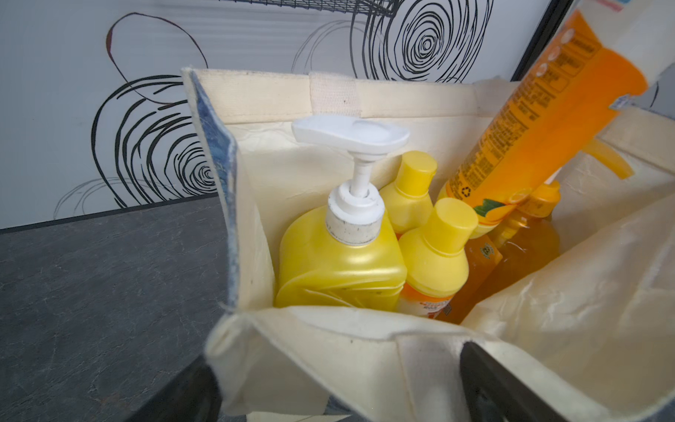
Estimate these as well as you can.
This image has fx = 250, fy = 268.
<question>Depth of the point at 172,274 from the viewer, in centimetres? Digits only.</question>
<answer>37.2</answer>
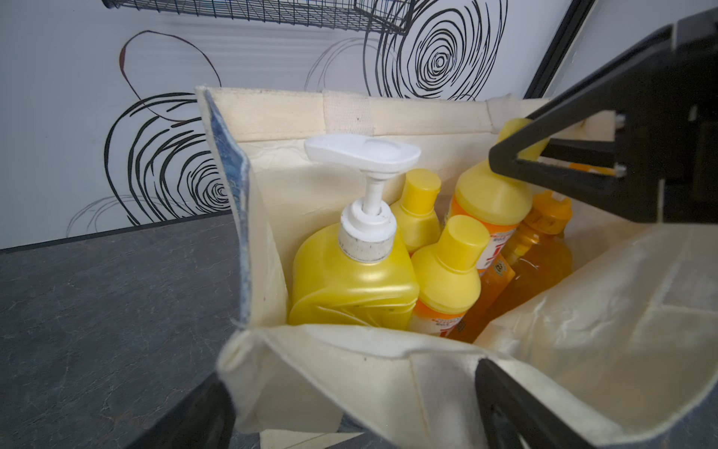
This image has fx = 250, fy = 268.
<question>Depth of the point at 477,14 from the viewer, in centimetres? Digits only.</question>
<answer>48.2</answer>
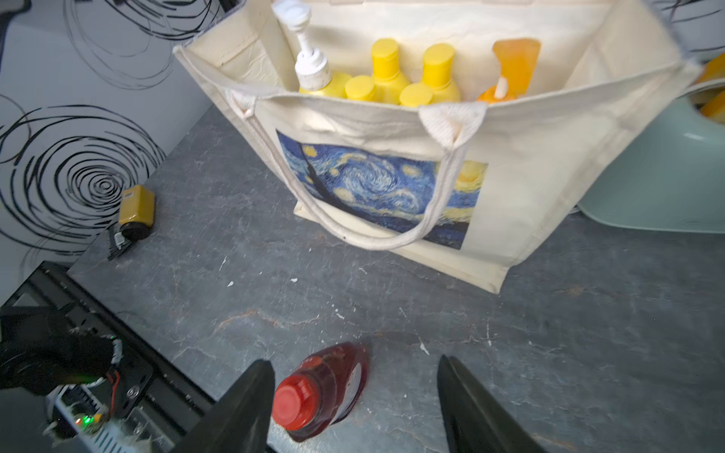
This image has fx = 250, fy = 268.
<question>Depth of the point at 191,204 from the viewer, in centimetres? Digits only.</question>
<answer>54.0</answer>
